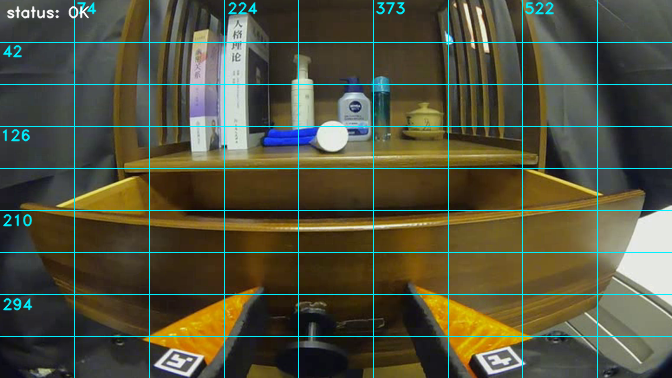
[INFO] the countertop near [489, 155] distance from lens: 11.4in
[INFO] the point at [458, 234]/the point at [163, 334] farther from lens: the point at [458, 234]
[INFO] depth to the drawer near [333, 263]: 5.4in
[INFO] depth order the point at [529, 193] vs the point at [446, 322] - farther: the point at [529, 193]
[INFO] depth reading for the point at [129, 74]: 11.2in
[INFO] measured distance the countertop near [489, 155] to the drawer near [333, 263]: 9.8in
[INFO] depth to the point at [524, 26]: 9.8in
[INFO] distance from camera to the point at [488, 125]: 16.7in
